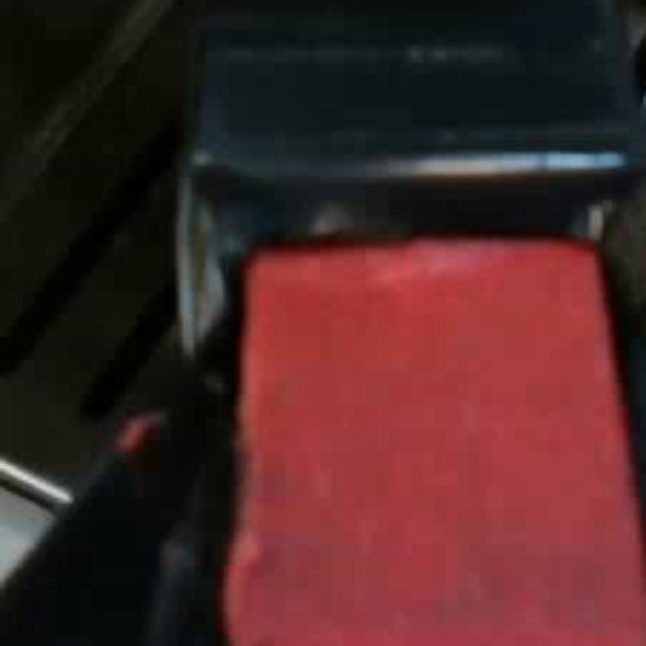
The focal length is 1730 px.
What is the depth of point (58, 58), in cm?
27.8
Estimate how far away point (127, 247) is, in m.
0.269
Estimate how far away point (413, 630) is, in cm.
8.0
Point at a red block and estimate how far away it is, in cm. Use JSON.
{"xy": [438, 547], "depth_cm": 8.3}
